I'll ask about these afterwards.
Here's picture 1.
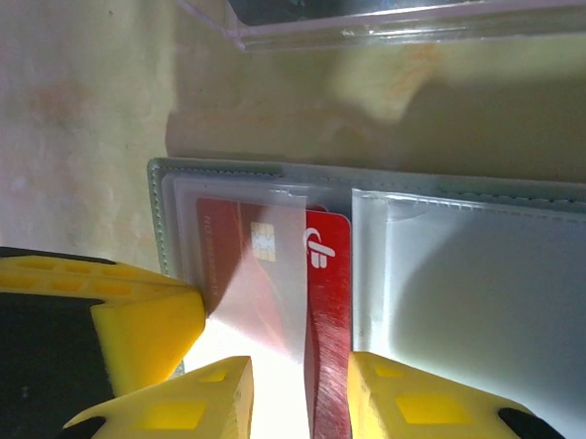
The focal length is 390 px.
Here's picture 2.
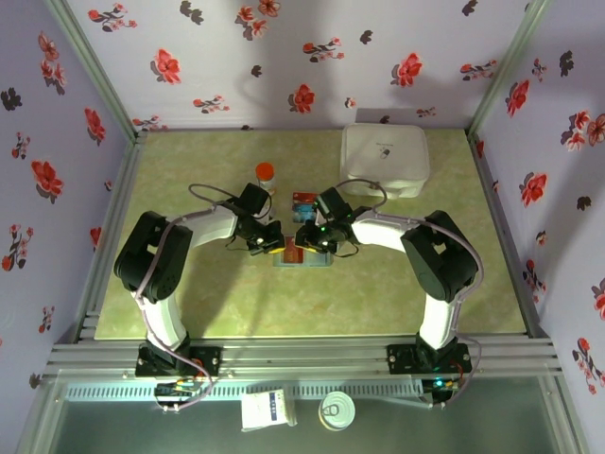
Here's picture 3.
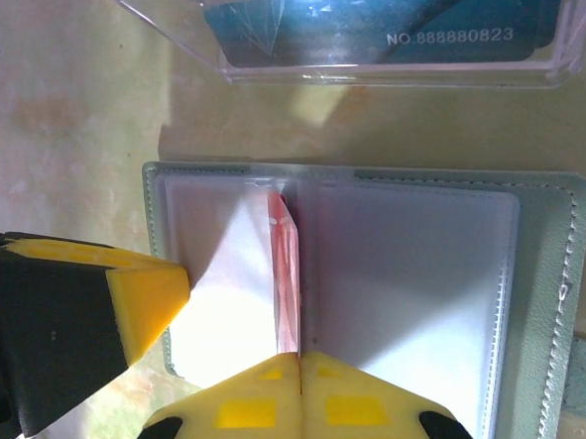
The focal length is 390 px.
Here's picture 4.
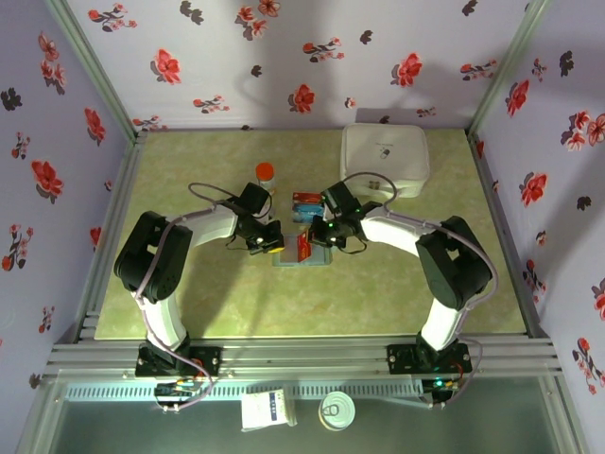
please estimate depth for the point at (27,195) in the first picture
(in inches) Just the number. 9.1
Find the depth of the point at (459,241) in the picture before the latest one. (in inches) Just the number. 3.9
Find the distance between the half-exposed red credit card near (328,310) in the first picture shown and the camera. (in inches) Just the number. 4.0
